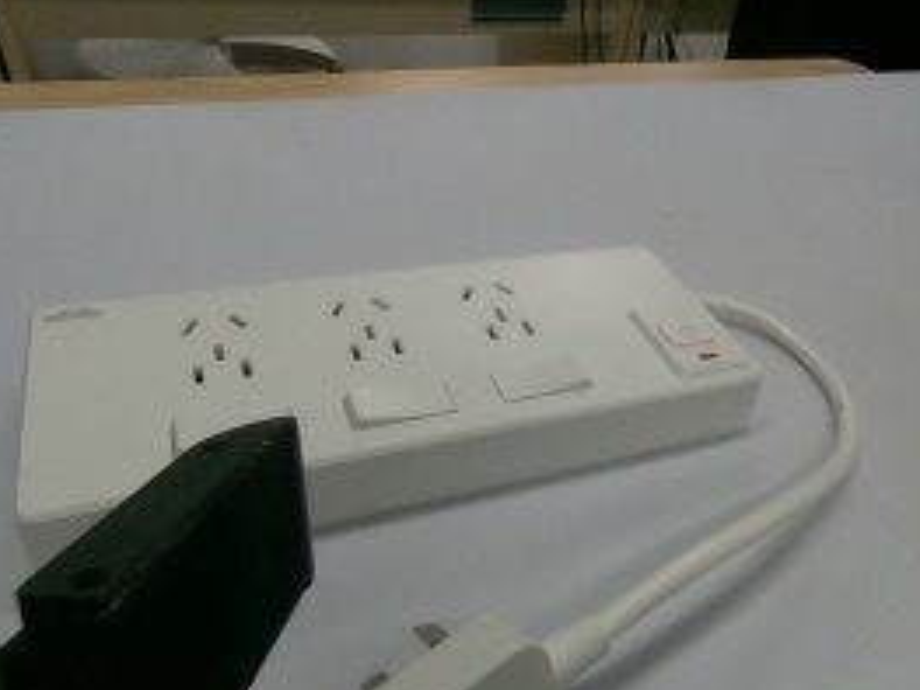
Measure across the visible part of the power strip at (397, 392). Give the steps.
Actual size ≈ 20.8 cm
Edges: (23, 436), (743, 353)
Apparent size = √((743 − 23)² + (436 − 353)²) = 725 px
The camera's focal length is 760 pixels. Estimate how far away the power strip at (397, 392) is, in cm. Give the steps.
Distance = focal length × actual size / apparent size = 760 × 20.8 / 725 = 21.8 cm
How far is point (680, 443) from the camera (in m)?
0.255
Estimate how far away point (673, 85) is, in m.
0.536
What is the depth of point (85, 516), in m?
0.175
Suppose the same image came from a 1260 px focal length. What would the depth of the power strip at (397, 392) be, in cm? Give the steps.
Distance = focal length × actual size / apparent size = 1260 × 20.8 / 725 = 36.1 cm
